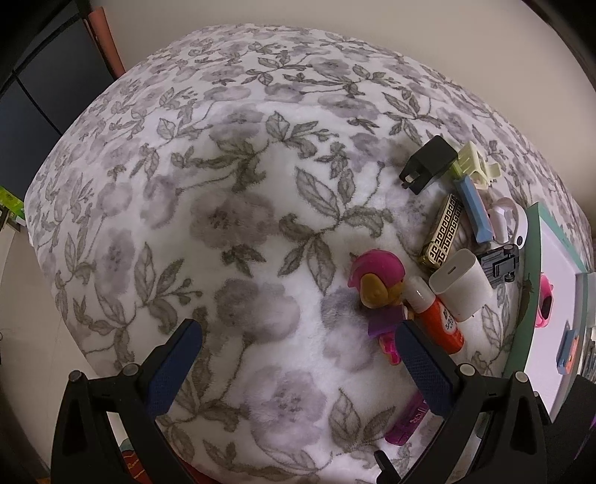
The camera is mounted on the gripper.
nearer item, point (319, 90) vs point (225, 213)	Point (225, 213)
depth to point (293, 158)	19.9 centimeters
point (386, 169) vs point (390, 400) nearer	Point (390, 400)
